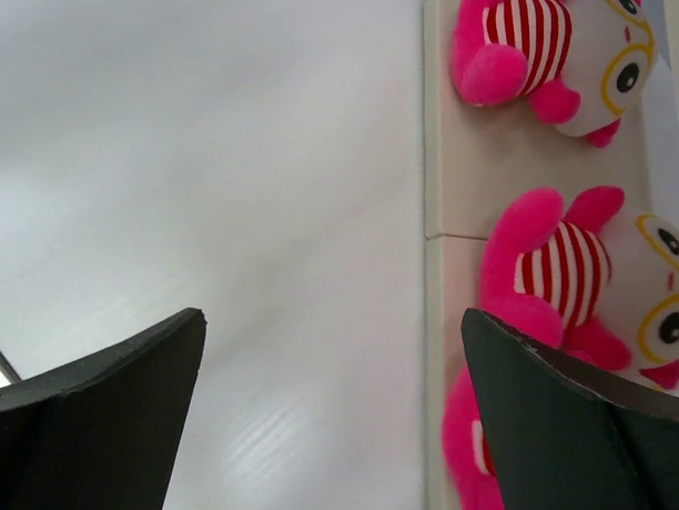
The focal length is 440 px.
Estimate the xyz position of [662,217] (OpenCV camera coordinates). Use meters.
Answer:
(0.347, -0.041, 0.458)

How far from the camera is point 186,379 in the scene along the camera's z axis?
0.436 ft

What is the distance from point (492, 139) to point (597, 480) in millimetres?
345

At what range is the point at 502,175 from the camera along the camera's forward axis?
1.223 feet

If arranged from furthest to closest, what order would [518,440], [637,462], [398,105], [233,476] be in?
[398,105], [233,476], [518,440], [637,462]

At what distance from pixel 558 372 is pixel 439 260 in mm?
252

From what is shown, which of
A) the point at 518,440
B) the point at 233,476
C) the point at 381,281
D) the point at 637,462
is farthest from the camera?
the point at 381,281

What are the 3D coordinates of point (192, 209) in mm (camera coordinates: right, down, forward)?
(-105, -33, 313)

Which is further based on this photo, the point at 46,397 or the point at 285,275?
the point at 285,275

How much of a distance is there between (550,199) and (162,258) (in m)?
0.26

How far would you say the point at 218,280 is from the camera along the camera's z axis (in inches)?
12.18

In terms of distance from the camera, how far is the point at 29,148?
0.29 m

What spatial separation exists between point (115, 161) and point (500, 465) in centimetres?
29.9

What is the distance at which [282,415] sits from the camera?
0.31 m

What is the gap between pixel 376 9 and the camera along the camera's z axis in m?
0.39

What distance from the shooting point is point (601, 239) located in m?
0.29

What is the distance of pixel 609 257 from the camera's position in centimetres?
28.6

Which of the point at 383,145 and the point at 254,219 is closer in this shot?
the point at 254,219

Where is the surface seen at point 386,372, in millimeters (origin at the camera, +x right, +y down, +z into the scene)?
(36, 91, 335)

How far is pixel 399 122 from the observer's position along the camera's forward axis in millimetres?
377

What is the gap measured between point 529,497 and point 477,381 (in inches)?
1.59

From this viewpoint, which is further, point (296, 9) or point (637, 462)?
point (296, 9)
